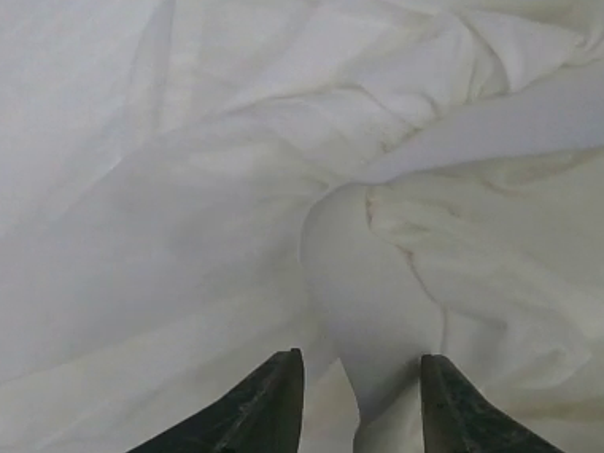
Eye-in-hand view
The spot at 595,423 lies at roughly 16.4 centimetres from the camera.
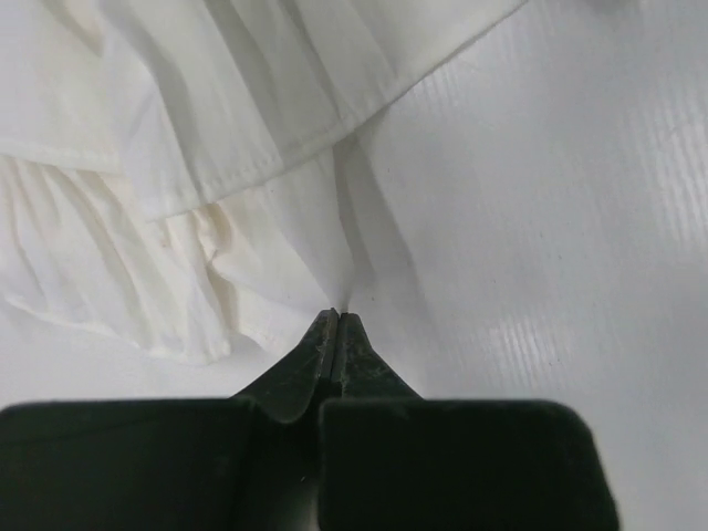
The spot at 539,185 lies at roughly 15.8 centimetres from the camera.
